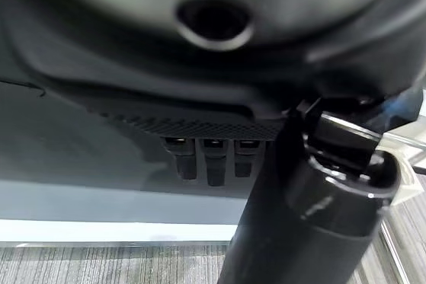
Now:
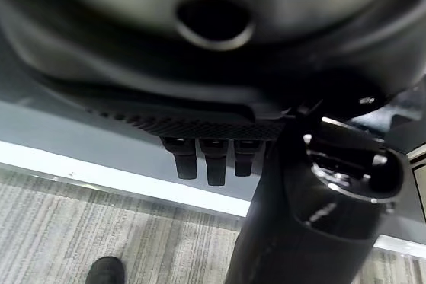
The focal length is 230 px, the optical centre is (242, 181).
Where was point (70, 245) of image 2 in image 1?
out of view
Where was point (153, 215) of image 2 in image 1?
[54, 260]
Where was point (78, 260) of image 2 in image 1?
out of view
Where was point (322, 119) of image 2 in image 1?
on the gripper
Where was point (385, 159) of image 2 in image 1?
on the gripper
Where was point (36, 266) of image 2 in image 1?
out of view
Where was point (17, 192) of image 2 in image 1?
out of view
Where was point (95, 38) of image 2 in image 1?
on the gripper
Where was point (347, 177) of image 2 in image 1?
on the gripper
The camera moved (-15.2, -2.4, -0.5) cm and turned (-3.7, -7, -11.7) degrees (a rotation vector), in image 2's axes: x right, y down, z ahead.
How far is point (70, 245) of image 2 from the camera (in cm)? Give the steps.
Same point in image 1: out of view, so can't triangulate
Depth by eye ≈ 48.9 cm
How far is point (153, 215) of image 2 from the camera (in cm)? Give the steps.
Same point in image 1: (54, 260)
Lens distortion: small
Without the rotation = (54, 260) rotated by (3.7, 7, 11.7) degrees = (90, 205)
Shift in x = 90 - 153 = -63 px
Pixels from centre = 90 - 242 = -152 px
Depth = (focal length · move right - pixels from centre · move ahead) / shift = (230 · (-15.2) - (-152) · (-0.5)) / (-63) = (-3496 - 76) / (-63) = -3572 / (-63) = 56.7 cm
